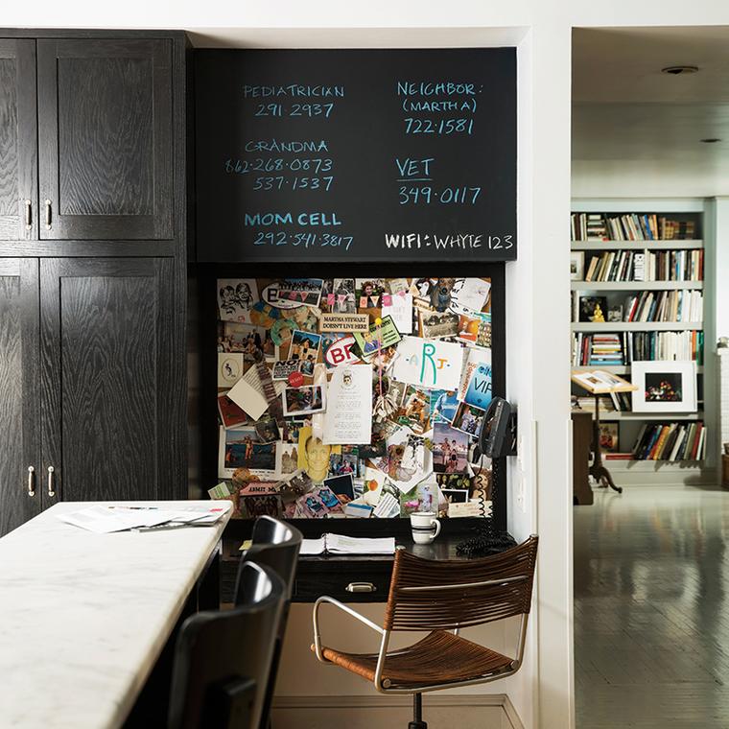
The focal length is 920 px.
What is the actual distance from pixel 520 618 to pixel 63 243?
1.97 metres

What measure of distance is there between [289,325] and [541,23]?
143 cm

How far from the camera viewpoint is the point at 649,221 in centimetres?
968

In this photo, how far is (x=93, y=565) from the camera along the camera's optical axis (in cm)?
164

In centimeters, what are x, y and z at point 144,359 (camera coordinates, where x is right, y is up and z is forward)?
(-75, 2, 312)

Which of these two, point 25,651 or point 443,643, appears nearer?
point 25,651

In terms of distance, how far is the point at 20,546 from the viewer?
5.96 ft

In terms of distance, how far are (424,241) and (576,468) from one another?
487cm

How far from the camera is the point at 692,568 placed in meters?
6.00

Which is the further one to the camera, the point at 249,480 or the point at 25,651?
the point at 249,480

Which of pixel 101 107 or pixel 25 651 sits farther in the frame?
pixel 101 107

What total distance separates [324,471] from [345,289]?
718 mm

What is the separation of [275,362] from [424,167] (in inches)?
36.9

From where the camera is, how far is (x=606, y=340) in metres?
9.73

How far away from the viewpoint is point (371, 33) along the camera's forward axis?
10.4 ft

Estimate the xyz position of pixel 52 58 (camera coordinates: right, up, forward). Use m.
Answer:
(-1.05, 1.03, 3.09)

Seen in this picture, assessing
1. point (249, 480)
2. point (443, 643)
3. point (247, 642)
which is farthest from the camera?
point (249, 480)

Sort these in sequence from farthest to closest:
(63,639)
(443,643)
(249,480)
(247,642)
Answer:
(249,480) > (443,643) > (63,639) > (247,642)

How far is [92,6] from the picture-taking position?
3.09m

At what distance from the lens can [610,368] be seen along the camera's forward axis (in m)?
9.73

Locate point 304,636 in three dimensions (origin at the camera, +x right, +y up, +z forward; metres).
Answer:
(-0.23, -1.03, 3.49)

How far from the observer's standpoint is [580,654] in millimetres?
4301

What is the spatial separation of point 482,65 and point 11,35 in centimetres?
164
